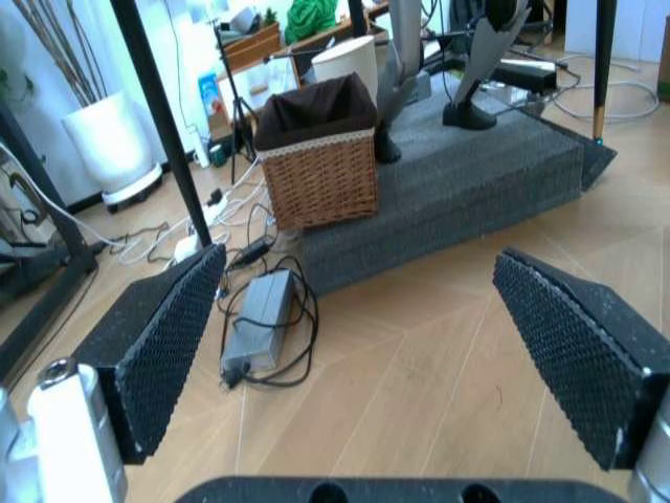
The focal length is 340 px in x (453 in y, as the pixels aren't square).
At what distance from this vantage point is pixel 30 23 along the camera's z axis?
185.9 cm

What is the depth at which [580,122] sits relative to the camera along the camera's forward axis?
1.215 metres

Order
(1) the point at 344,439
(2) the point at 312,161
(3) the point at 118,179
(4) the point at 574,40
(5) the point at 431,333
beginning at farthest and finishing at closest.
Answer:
1. (3) the point at 118,179
2. (4) the point at 574,40
3. (2) the point at 312,161
4. (5) the point at 431,333
5. (1) the point at 344,439

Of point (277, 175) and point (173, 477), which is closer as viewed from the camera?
point (173, 477)

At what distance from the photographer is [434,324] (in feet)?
2.520

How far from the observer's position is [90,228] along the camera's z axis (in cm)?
208.5

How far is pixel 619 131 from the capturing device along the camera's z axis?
109.0 centimetres

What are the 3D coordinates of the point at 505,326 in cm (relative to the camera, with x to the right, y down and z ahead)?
(35.1, 11.6, 70.5)

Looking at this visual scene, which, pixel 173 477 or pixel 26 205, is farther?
pixel 26 205

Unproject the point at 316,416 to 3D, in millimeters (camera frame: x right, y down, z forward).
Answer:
(-39, 253, 695)

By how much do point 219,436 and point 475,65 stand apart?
105.6 cm

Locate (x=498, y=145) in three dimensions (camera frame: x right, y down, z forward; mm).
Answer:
(487, -238, 1017)

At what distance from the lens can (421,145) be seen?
1.184 m

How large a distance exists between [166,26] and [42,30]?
65.4 cm

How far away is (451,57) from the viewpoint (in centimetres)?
181.0

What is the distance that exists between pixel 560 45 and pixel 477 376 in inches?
74.03

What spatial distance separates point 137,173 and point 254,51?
95.7 cm

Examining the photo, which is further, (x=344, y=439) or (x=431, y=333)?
(x=431, y=333)

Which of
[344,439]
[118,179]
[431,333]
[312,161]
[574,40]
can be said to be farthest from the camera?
[118,179]

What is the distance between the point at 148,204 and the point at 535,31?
2.465 metres

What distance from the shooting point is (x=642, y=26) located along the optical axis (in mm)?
1400

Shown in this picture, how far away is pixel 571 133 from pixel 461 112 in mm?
328

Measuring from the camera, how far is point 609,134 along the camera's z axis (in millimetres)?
1092
